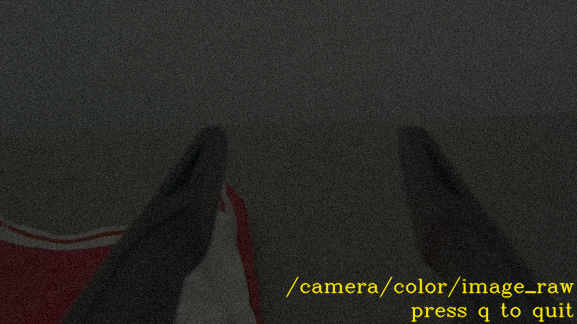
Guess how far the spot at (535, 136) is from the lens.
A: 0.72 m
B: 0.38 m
B: 0.38 m

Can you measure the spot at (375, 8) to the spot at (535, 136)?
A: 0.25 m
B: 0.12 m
A: 0.25 m

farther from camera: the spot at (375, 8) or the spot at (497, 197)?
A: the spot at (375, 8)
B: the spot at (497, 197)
A: the spot at (375, 8)

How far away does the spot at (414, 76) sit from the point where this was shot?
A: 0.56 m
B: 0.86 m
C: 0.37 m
A: 0.56 m

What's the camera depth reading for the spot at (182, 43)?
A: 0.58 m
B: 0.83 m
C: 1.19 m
A: 0.58 m

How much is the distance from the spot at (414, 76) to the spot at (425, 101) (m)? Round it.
0.04 m

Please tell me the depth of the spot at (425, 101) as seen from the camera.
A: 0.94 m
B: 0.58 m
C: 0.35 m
B: 0.58 m

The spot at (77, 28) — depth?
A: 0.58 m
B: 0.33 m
A: 0.58 m

